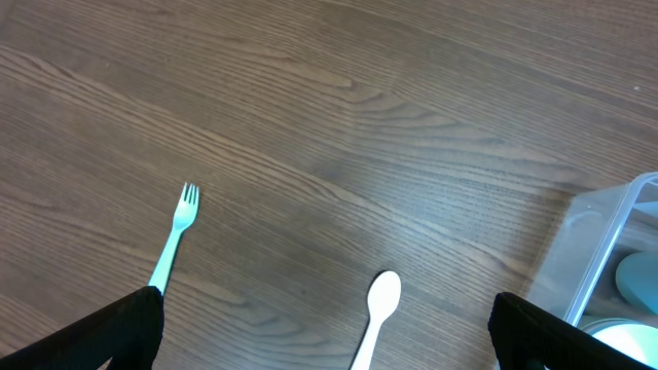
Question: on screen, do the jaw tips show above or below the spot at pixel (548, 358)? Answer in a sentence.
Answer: The jaw tips appear above the spot at pixel (548, 358) in the 2D image.

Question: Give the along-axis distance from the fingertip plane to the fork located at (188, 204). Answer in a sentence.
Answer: In the pointing direction, the distance still to close between the jaws and the fork located at (188, 204) is 26.9 centimetres.

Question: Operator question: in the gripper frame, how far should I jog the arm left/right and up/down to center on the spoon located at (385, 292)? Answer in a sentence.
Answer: To center the spoon located at (385, 292) on the tool axis, the gripper moves 6.0 centimetres to the right and 19.1 centimetres down.

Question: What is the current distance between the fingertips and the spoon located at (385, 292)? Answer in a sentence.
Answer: From the end effector fingertips to the spoon located at (385, 292) it is 28.6 centimetres.

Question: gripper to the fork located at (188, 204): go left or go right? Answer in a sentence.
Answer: In this image, the fork located at (188, 204) sits on the gripper's left.

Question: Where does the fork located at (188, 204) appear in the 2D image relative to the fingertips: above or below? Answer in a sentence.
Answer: The fork located at (188, 204) appears above the fingertips in the 2D image.

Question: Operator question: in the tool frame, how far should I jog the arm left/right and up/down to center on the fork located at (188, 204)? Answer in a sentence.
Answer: Aligning the claw with the fork located at (188, 204) in gripper coordinates takes 16.6 centimetres to the left and 11.8 centimetres down.

